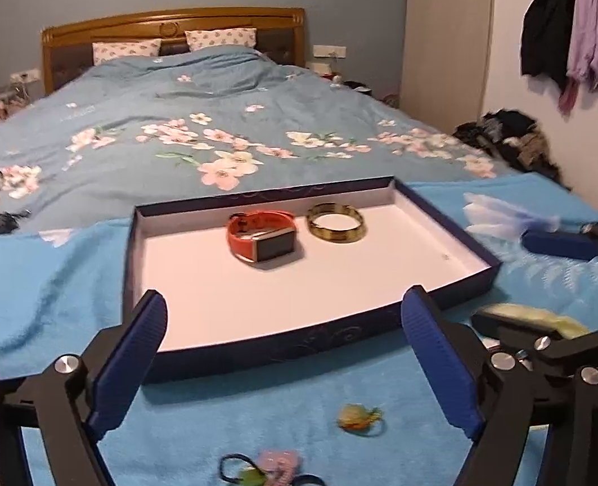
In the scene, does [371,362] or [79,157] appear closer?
[371,362]

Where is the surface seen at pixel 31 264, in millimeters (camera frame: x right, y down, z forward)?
(-256, 30, 262)

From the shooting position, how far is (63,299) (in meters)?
0.236

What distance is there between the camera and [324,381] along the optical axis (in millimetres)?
210

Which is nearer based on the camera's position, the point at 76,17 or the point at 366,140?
the point at 366,140

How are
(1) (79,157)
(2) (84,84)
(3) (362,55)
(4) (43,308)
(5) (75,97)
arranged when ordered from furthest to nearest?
(3) (362,55) > (2) (84,84) > (5) (75,97) > (1) (79,157) > (4) (43,308)

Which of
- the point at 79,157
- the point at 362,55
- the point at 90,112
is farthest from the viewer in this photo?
the point at 362,55

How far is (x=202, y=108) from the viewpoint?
0.975m

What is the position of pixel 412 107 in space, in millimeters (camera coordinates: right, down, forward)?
(899, -1034, 2451)

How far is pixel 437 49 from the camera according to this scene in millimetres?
1997

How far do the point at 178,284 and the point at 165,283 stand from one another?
11 millimetres

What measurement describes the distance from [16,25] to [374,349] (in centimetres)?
272.7

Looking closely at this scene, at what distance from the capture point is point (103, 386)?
0.067 m

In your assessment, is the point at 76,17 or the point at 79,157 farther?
the point at 76,17

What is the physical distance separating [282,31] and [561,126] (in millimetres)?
1781

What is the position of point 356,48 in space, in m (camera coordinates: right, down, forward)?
(0.444, -1.430, 2.257)

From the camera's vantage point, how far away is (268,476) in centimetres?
15.0

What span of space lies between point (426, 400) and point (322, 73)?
2.464m

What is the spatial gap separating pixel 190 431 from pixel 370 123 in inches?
42.03

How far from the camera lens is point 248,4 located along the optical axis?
1.877 meters

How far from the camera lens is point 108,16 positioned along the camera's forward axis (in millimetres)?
1627

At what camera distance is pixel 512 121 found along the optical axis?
57.04 inches

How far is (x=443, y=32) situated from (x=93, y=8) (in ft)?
7.771
